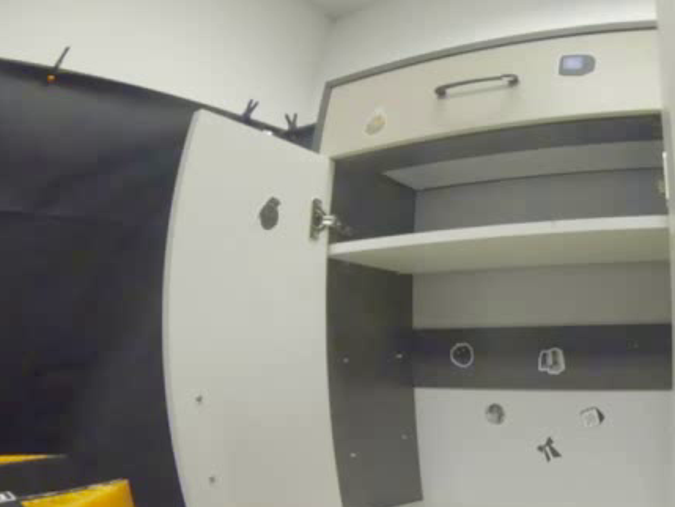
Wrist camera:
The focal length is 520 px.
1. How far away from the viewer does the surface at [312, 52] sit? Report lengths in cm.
207.7 centimeters
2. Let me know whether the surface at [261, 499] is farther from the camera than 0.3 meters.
yes
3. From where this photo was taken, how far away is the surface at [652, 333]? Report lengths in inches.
27.9 inches
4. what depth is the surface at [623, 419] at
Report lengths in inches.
28.0 inches
